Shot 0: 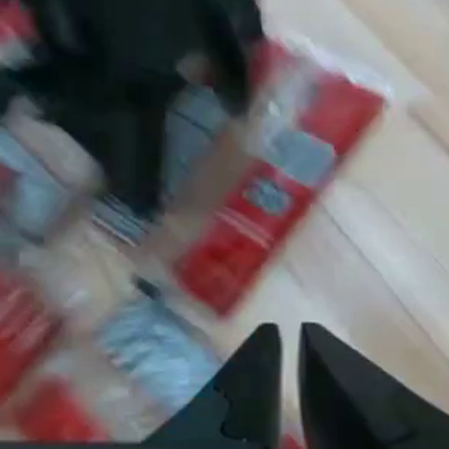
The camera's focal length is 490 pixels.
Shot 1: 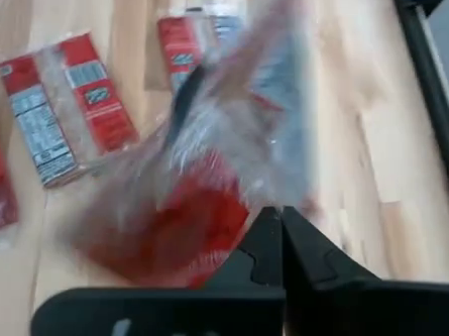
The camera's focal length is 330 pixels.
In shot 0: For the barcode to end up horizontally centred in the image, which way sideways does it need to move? left
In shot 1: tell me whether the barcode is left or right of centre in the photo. left
